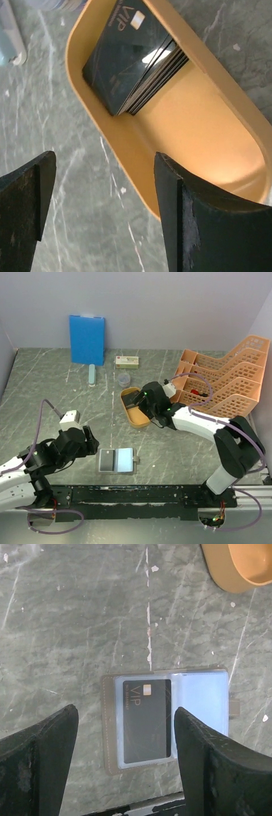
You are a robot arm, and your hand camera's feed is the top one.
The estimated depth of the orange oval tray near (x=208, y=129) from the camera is 198 mm.
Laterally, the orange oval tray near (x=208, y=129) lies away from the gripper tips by 78 mm right.
